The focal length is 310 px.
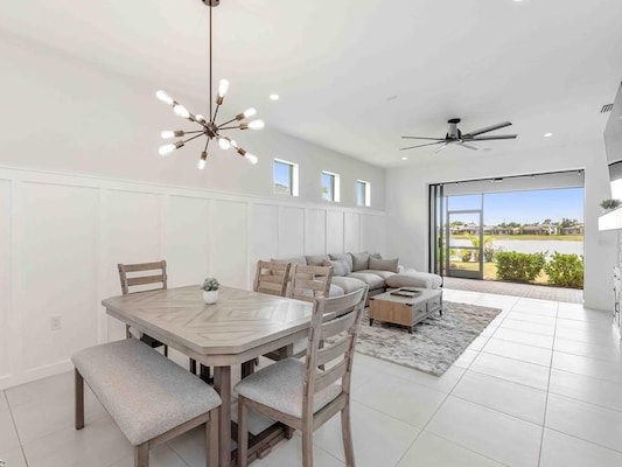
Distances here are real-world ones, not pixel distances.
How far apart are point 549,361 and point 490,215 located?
640 cm

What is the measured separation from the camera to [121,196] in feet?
10.4

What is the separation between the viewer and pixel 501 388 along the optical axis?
8.93ft

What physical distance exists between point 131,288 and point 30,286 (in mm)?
931

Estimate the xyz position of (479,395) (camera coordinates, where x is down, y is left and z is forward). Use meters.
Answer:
(1.33, -1.38, 2.60)

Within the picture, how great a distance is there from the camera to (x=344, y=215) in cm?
674

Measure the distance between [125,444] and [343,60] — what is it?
3477mm

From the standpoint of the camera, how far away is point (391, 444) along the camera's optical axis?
1.99 m

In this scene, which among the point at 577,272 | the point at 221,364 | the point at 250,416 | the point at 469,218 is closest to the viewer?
the point at 221,364

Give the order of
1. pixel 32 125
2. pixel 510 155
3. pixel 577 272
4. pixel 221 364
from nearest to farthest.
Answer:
pixel 221 364 < pixel 32 125 < pixel 510 155 < pixel 577 272

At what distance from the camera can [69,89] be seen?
281 cm

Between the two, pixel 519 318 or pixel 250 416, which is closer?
pixel 250 416

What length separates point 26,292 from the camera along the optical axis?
2.60 meters

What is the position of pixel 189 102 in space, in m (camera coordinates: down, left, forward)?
(-1.65, 1.53, 3.77)

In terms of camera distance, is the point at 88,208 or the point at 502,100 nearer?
the point at 88,208

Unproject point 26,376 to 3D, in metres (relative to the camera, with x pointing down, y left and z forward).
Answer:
(1.26, 2.52, 2.60)

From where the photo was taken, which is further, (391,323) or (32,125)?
(391,323)

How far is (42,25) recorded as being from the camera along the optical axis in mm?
2358

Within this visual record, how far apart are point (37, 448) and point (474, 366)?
140 inches

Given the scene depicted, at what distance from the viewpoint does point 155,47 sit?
2.66 metres

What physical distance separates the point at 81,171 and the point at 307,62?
2442 mm

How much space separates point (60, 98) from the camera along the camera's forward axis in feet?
9.05

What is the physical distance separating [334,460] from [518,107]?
4565 mm
